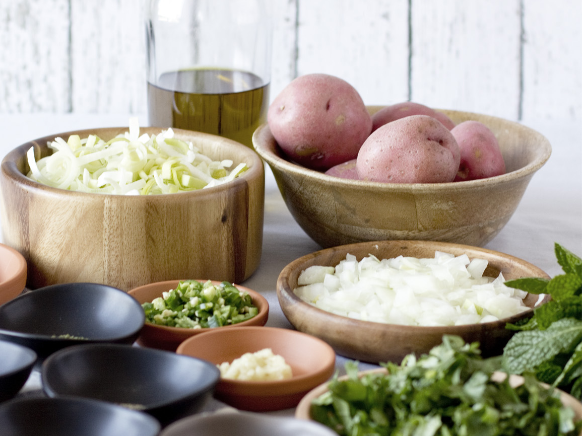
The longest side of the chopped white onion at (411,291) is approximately 12.3 cm.
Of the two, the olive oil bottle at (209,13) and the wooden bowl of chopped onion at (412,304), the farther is the olive oil bottle.
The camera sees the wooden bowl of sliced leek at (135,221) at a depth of 83.9 cm.
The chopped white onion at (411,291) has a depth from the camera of 79.3 cm.
